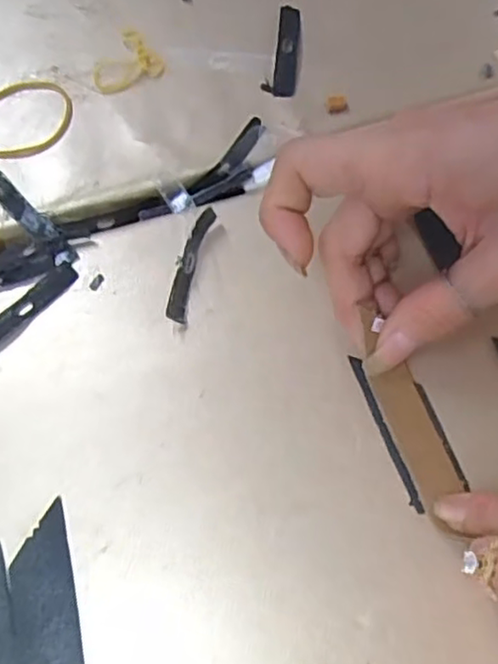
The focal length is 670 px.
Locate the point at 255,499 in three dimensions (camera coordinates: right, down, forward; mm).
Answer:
(2, 63, 249)

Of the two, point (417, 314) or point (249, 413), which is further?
point (249, 413)

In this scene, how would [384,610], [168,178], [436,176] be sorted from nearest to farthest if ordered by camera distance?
[436,176] → [384,610] → [168,178]

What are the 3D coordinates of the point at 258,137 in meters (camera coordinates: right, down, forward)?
(0.004, -0.087, 0.304)

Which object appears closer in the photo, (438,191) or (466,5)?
(438,191)

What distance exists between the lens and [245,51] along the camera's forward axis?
12.99 inches

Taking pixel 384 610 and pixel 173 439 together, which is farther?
pixel 173 439

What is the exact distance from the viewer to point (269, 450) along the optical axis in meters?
0.257

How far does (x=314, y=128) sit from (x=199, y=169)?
5.6 centimetres

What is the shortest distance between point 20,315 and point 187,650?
0.494 feet

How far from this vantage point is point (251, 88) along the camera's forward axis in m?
0.321

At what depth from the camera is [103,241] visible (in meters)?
0.295

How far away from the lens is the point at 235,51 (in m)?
0.331

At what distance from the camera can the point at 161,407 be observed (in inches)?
10.42

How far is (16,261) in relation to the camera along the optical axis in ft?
0.955

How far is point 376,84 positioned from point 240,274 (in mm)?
115

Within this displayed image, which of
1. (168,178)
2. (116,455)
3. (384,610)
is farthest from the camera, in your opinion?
(168,178)

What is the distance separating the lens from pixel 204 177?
0.307 m

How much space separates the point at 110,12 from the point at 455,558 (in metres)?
0.298

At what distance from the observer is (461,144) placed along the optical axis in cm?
21.2

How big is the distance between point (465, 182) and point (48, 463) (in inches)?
7.15

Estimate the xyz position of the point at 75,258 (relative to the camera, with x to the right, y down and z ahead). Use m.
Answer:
(-0.076, -0.032, 0.292)

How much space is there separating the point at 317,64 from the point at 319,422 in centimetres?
17.4
